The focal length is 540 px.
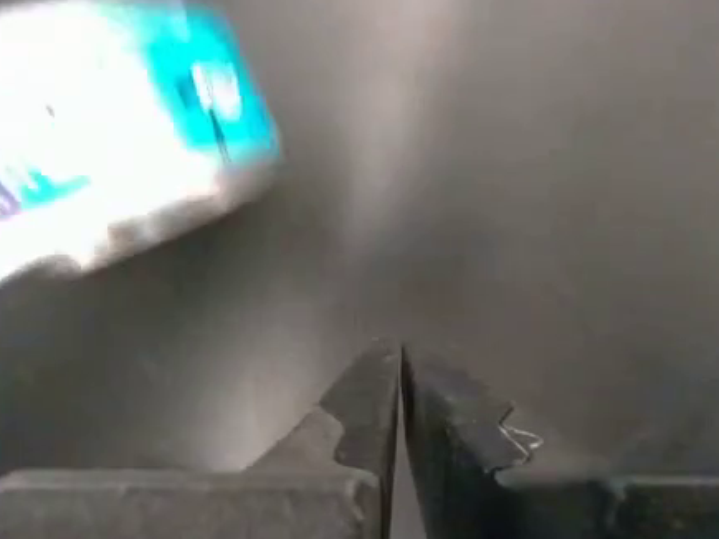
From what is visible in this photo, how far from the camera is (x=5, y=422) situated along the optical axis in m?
0.180

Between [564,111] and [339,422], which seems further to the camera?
[564,111]

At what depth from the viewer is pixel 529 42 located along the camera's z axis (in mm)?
173

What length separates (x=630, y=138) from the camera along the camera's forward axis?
182 mm

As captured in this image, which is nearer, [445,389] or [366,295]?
[445,389]

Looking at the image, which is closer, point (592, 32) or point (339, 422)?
point (339, 422)

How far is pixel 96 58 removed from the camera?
0.310ft

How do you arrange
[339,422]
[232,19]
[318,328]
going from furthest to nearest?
1. [318,328]
2. [232,19]
3. [339,422]

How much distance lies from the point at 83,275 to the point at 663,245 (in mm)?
199

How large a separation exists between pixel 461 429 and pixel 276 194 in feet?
0.400

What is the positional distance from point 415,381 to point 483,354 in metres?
0.112

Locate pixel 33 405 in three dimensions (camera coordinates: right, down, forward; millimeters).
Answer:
(-111, 47, 179)

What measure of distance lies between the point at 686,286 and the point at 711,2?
96 mm

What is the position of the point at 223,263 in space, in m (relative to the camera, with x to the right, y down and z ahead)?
(-0.045, -0.002, 0.177)

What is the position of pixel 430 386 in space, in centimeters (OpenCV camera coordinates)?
(1.1, 1.8, 8.2)

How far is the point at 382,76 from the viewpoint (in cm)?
17.1

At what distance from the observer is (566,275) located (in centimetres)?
18.9

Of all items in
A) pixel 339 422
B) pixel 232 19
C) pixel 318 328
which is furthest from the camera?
pixel 318 328

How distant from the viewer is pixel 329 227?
0.584 ft

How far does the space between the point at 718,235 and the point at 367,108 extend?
13.3 cm

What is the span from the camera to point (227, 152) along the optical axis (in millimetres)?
109

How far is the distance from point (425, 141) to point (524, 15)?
0.167 ft

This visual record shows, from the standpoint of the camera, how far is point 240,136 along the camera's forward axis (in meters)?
0.112
